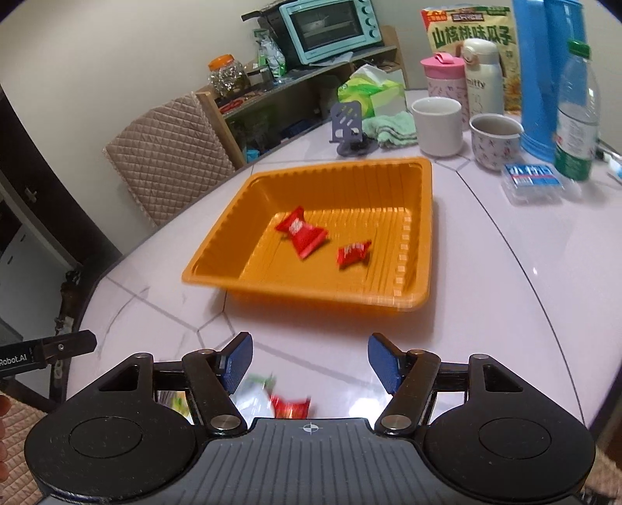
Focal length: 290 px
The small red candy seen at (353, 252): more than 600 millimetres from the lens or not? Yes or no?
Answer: no
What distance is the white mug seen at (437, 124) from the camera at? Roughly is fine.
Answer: about 374 millimetres
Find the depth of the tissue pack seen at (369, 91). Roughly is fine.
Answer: about 513 millimetres
